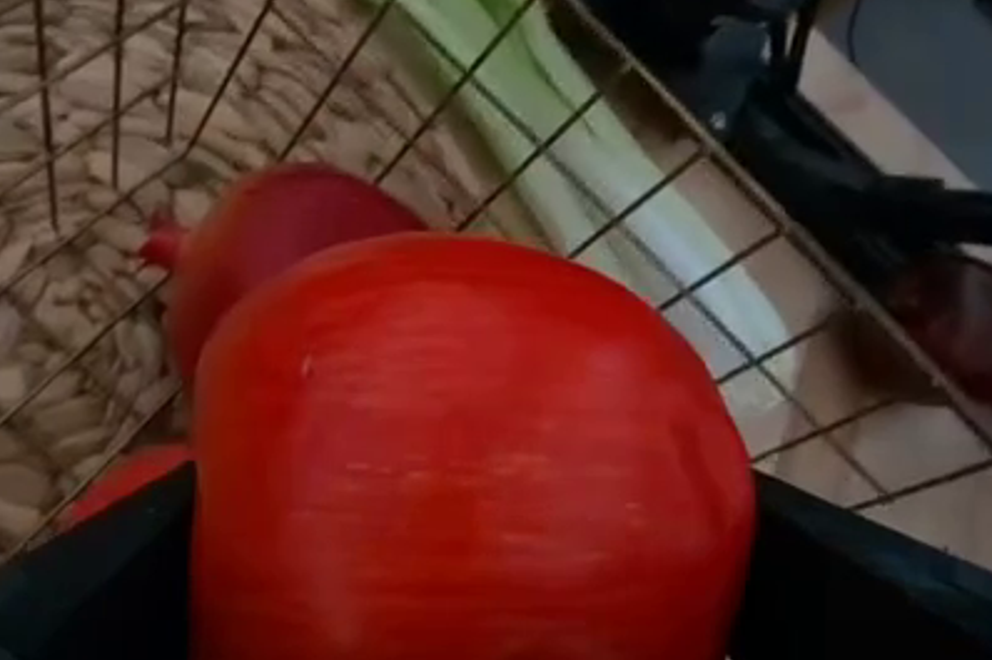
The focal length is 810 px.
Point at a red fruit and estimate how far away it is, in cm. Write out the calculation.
Position in the image: (295, 210)
Edge pixels: (171, 307), (362, 181)
Span in pixels = √((362 - 171)² + (307 - 181)²) = 229 px
Real span ≈ 6.0 cm
Distance from the camera = focal length · real span / span in pixels = 810 · 6.0 / 229 = 21.2 cm
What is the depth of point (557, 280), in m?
0.098
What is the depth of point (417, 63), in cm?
34.9
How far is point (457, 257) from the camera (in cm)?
10.1
